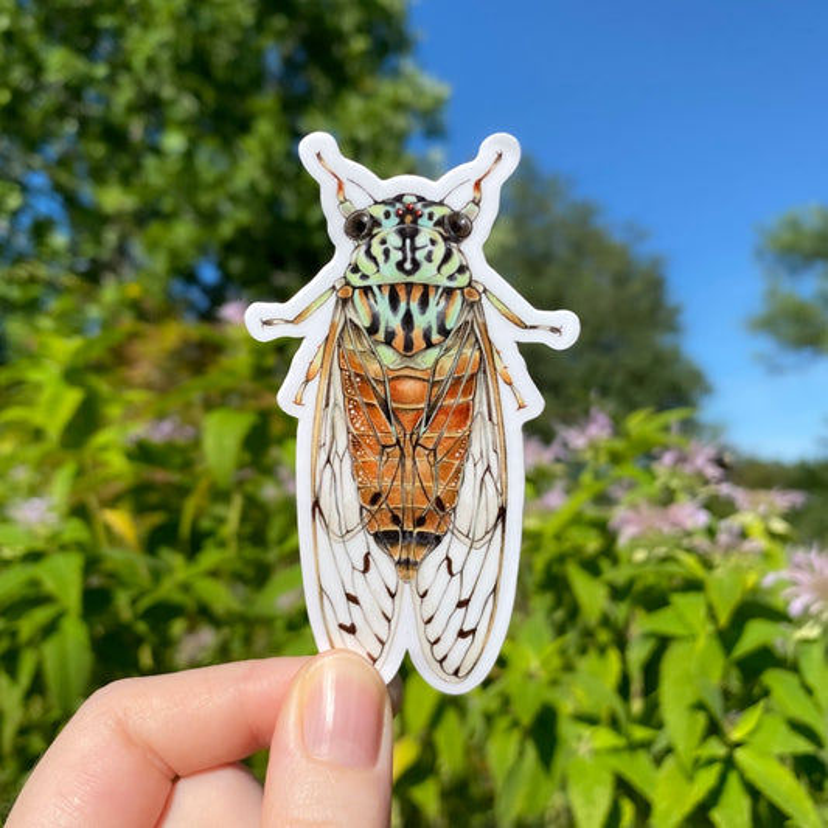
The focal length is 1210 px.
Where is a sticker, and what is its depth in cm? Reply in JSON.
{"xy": [409, 417], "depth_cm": 18.1}
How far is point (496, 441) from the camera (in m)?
0.184
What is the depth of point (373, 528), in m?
0.182
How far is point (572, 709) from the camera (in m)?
0.257
